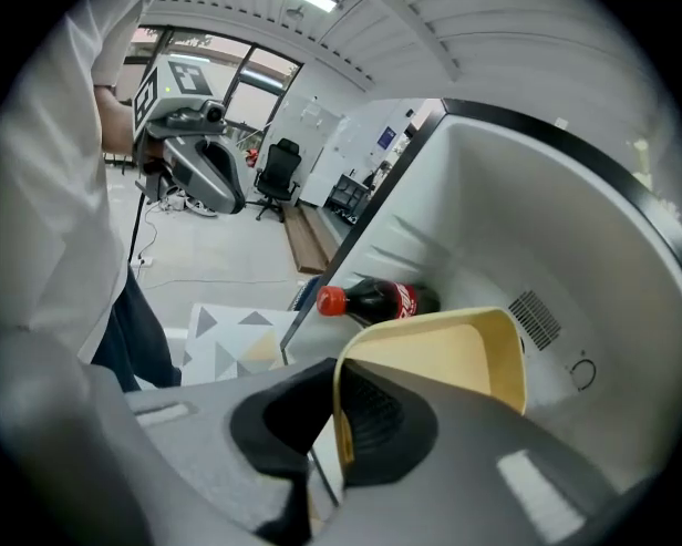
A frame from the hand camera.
Point (344,141): more than 6 meters from the lens or not? Answer yes or no.

No

Does the camera see point (452,171) at a greater distance than point (252,295)? Answer yes or no.

No

Looking at this photo, is point (262,279) farther from the camera than point (479,301)? Answer yes or no.

Yes

Camera-to-point (198,354) range, in m? Tell me briefly.

Roughly 0.25 meters from the viewpoint.

From this vantage point, how far off is point (257,177), in m? Tell me briefly.

Roughly 2.31 meters from the viewpoint.

